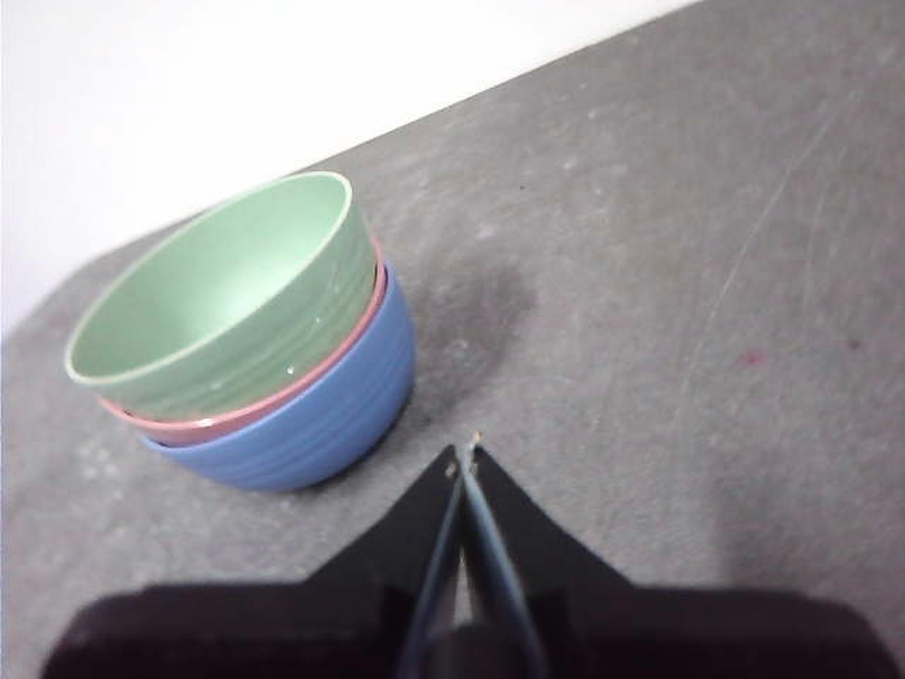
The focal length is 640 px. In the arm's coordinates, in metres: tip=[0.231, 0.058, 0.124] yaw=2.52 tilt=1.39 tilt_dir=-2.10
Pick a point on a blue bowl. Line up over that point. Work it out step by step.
Blue bowl: pixel (313, 437)
Where the gripper would land: below the image
Gap right in the image: about -0.104 m
Gap up in the image: about 0.126 m
Image right, in the arm's axes = (cos(yaw), sin(yaw)) = (cos(2.52), sin(2.52)) = (-0.813, 0.582)
Image up, in the arm's axes = (-sin(yaw), cos(yaw)) = (-0.582, -0.813)
Move = gap right * image right + gap up * image up = -0.104 * (-0.813, 0.582) + 0.126 * (-0.582, -0.813) = (0.011, -0.163) m
Goal = tip + move = (0.231, 0.058) + (0.011, -0.163) = (0.242, -0.105) m
Distance to move = sqrt(0.011^2 + (-0.163)^2) = 0.163 m
Lined up before moving (within 0.02 m)? 0.163 >= 0.02, so no
